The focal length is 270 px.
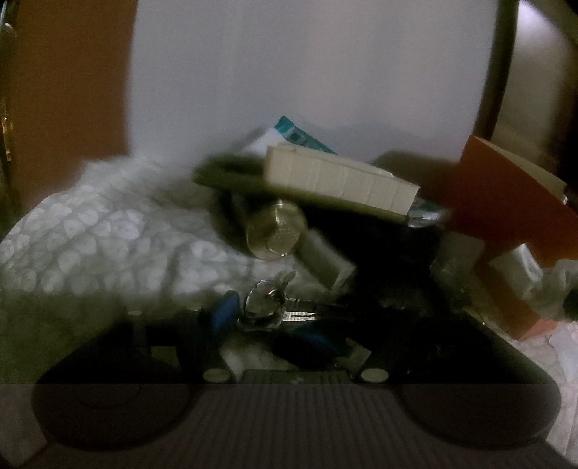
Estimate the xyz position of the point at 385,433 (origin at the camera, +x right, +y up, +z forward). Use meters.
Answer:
(0.019, -0.041, 0.045)

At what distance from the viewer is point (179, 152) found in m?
0.311

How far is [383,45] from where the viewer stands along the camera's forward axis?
0.782 feet

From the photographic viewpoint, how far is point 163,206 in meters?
0.253

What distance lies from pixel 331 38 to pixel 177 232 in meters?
0.259

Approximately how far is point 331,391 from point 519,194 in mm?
226

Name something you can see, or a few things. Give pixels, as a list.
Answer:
- grey roll (325,260)
- blue tag (224,314)
- white tray (339,180)
- board (252,177)

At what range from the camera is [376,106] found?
285 millimetres

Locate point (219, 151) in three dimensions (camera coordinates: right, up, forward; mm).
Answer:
(-98, 110, 316)

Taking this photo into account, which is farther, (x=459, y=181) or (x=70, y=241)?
(x=459, y=181)

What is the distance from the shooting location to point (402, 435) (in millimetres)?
43

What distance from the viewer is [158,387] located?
0.188ft

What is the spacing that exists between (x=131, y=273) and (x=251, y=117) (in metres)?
0.216

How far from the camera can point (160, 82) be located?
253mm

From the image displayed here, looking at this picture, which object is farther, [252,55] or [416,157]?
[416,157]

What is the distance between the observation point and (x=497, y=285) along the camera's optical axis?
0.182 metres

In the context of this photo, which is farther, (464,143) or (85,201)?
(464,143)

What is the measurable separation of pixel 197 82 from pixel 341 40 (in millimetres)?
170
